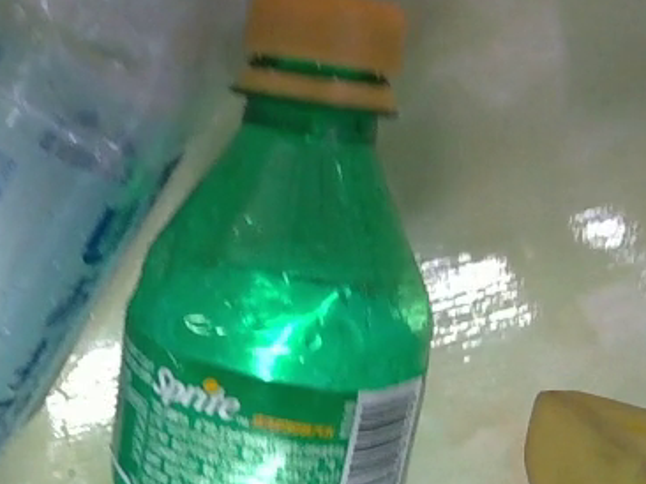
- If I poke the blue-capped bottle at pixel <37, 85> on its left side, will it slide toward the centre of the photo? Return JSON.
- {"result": "yes"}
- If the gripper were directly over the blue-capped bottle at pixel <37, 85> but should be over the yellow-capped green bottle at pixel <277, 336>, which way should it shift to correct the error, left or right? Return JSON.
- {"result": "right"}
